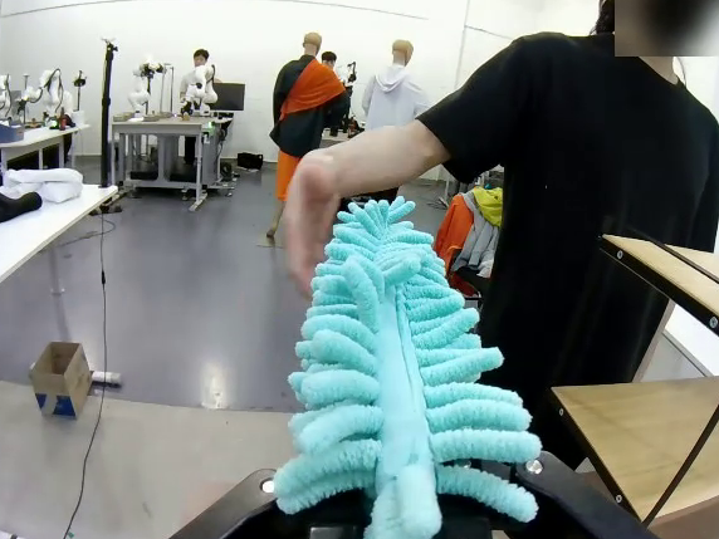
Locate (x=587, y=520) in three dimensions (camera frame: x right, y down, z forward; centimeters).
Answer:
(4.8, 5.3, 7.7)

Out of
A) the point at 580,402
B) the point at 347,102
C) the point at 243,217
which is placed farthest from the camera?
the point at 243,217

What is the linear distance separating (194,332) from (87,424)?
2.782 feet

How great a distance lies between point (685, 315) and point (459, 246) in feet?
3.432

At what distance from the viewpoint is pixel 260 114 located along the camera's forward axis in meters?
5.427

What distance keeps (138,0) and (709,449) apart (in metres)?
6.258

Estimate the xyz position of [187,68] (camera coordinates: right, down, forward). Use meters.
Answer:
(-2.113, -2.491, 4.969)

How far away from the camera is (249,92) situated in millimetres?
5237

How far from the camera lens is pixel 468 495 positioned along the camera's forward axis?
0.085m

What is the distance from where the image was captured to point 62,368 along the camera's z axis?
63.94 inches

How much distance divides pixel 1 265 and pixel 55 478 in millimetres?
886

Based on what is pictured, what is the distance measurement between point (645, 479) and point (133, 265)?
127.09 inches

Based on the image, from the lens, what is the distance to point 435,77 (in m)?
5.439

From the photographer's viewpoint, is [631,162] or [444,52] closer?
[631,162]

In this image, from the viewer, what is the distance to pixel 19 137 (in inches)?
105.44

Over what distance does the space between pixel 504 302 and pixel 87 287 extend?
2782mm

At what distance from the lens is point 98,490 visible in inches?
50.29

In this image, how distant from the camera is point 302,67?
2997mm

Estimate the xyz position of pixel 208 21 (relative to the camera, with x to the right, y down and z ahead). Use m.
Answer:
(-1.843, -3.020, 4.762)

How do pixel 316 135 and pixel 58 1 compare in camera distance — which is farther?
pixel 58 1

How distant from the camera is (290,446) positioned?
165.6cm

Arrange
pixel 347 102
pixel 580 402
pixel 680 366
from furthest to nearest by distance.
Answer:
1. pixel 347 102
2. pixel 680 366
3. pixel 580 402

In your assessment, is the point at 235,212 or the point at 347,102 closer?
the point at 347,102
